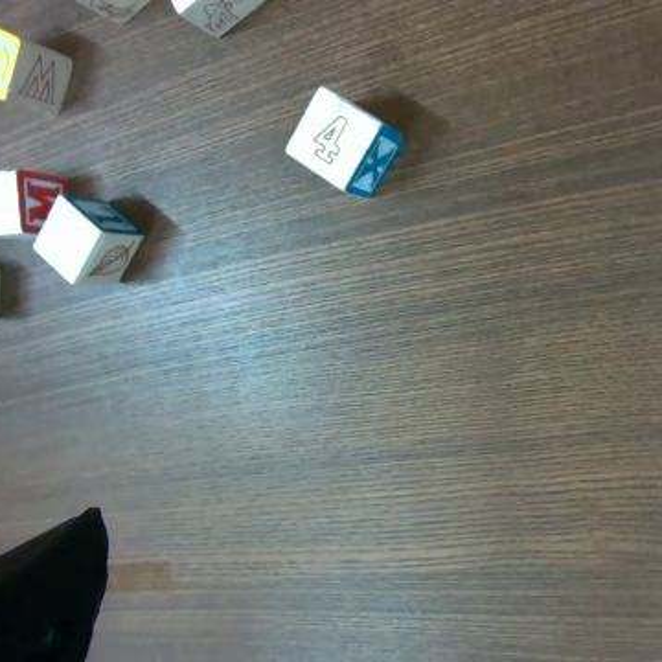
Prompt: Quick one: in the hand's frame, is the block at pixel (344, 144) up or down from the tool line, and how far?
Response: Up by 0.041 meters.

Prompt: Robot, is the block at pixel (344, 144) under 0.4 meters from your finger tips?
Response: Yes.

